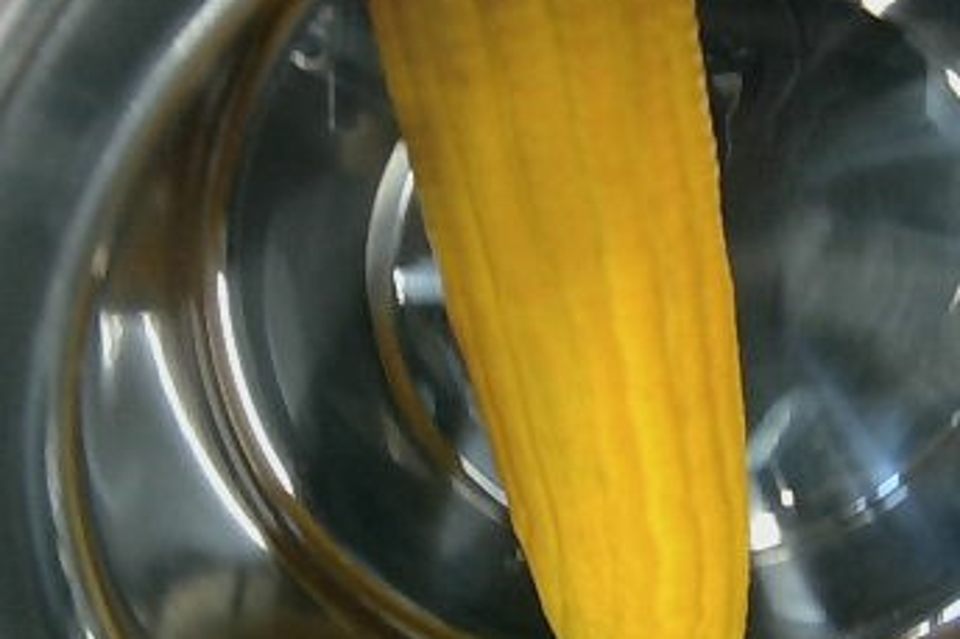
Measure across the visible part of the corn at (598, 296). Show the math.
Real size ~ 4.6 cm
Endpoints: (455, 329), (728, 268)
Apparent size = sqrt((728 - 455)**2 + (329 - 268)**2) = 280 px
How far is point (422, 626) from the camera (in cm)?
25.9
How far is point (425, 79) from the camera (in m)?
0.192
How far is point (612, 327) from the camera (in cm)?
20.5
